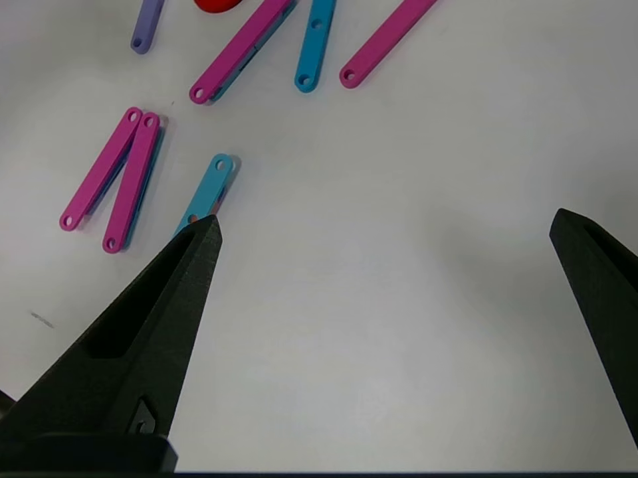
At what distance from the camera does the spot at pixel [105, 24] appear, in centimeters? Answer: 45.9
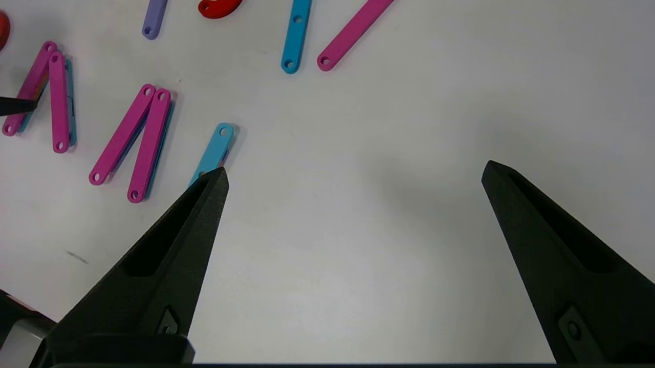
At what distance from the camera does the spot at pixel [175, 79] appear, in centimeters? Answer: 37.9
